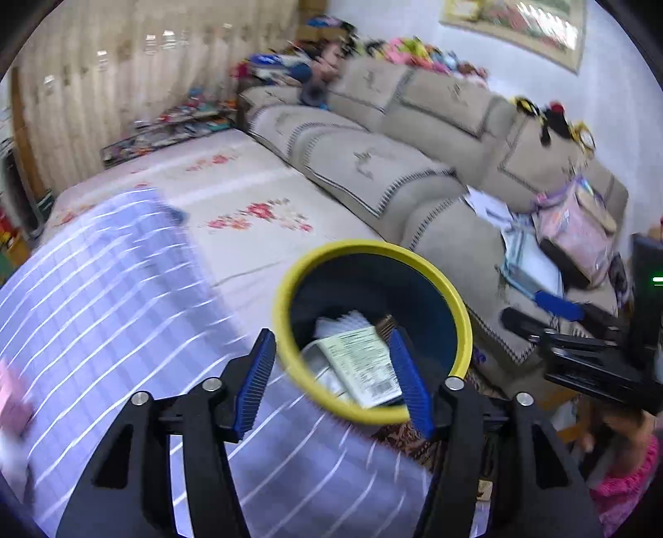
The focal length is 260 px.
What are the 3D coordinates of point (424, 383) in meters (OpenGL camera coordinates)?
(0.032, -0.037, -0.075)

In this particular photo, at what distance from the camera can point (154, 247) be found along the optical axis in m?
0.238

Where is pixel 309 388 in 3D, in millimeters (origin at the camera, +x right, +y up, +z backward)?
(-17, -100, -204)

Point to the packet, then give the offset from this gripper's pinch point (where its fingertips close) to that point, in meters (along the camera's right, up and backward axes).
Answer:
(360, 364), offset (0.041, -0.084, -0.183)

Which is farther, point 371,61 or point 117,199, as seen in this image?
point 371,61

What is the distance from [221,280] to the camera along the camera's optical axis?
2.734 feet

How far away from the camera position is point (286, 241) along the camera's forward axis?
1010 millimetres

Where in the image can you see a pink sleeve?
(625,484)

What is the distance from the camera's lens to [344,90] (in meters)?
1.564

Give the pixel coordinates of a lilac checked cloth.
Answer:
[103,314]

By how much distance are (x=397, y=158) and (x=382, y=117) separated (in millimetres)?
613

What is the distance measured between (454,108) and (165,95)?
2.400 m

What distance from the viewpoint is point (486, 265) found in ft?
2.330

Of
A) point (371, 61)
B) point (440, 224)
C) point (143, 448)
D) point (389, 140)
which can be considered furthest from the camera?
point (371, 61)

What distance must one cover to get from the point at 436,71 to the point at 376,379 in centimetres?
173.9

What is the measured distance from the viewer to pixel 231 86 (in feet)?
6.179

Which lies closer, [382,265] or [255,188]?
[382,265]

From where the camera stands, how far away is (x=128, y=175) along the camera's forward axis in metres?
1.303

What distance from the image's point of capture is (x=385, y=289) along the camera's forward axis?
0.376 meters

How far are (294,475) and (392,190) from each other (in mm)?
966

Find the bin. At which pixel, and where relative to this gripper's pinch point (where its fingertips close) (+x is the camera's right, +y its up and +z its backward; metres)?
(456, 314), offset (0.159, -0.017, -0.159)
